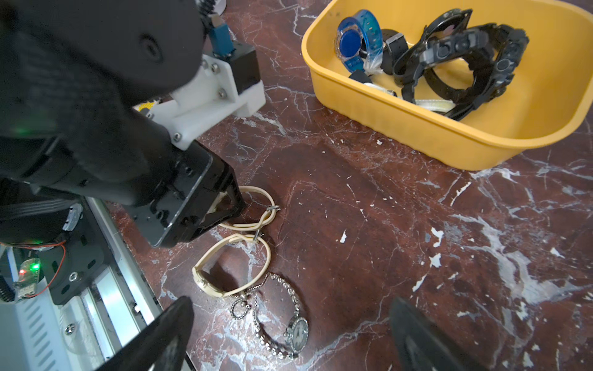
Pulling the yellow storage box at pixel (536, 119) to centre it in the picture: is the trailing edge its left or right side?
right
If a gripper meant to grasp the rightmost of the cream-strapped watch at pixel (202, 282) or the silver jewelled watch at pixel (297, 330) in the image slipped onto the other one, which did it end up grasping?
the cream-strapped watch
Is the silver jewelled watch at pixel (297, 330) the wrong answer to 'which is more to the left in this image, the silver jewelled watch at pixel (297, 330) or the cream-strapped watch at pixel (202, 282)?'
yes
